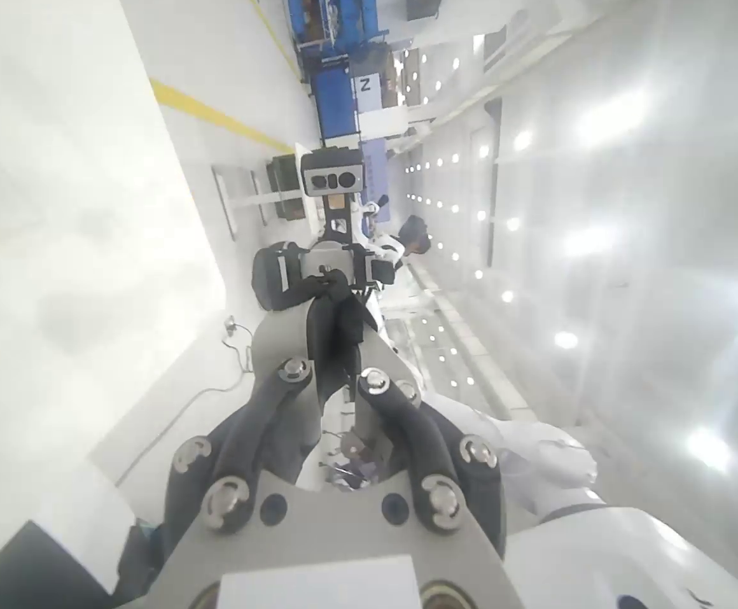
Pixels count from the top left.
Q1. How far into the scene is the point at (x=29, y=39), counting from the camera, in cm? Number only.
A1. 26.0

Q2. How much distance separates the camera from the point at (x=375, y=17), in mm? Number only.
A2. 4797

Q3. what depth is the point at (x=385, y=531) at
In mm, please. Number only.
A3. 57

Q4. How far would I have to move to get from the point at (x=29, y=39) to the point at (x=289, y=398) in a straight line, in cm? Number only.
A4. 47.9

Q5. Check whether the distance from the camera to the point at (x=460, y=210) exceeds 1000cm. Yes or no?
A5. no

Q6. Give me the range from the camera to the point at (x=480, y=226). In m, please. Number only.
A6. 6.543

